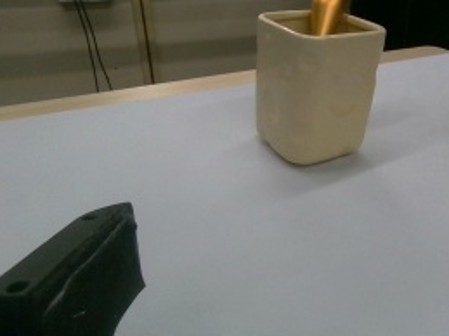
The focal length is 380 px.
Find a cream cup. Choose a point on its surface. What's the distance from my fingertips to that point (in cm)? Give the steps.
Where the fingertips would meet: at (306, 217), depth: about 11.4 cm
Cream cup: at (319, 84), depth: about 27.3 cm
Forward = object depth - fingertip depth = 27.3 - 11.4 = 15.9 cm
Right of the fingertips: about 2.3 cm
Down from the fingertips: about -8.6 cm
Total distance = sqrt(forward^2 + right^2 + down^2) = sqrt(15.9^2 + 2.3^2 + (-8.6)^2) = 18.2 cm
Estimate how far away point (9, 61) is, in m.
1.19
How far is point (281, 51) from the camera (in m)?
0.28
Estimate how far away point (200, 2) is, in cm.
144.1
